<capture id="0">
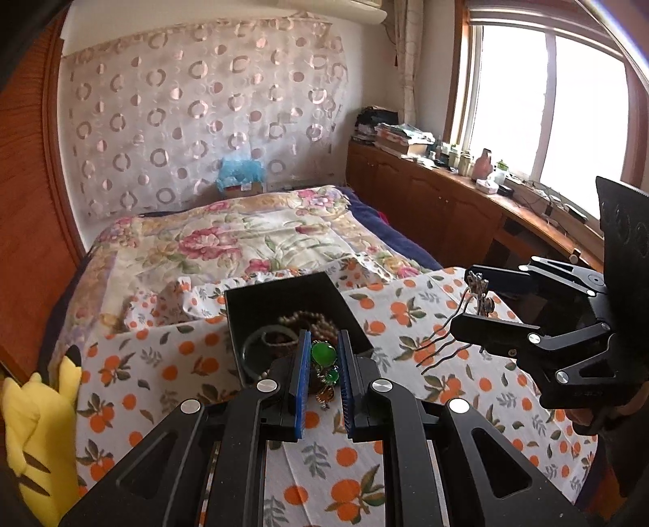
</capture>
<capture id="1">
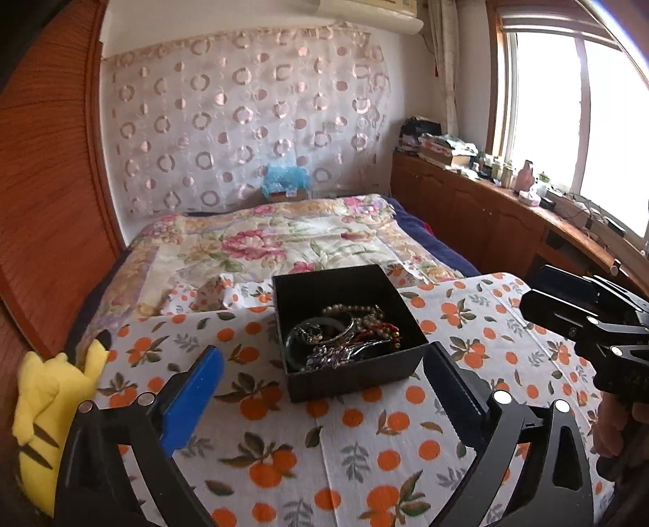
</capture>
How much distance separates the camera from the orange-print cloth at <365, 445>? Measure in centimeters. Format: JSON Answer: {"estimate_cm": 17.8}
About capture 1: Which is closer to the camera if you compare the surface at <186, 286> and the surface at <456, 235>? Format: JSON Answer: {"estimate": "surface at <186, 286>"}
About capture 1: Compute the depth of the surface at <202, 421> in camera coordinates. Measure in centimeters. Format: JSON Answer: {"estimate_cm": 18.6}
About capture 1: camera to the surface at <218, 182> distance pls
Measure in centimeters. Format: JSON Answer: {"estimate_cm": 174.4}
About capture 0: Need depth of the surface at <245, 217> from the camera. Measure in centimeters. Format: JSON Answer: {"estimate_cm": 115.2}
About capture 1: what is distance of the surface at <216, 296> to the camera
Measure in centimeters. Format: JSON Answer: {"estimate_cm": 64.2}
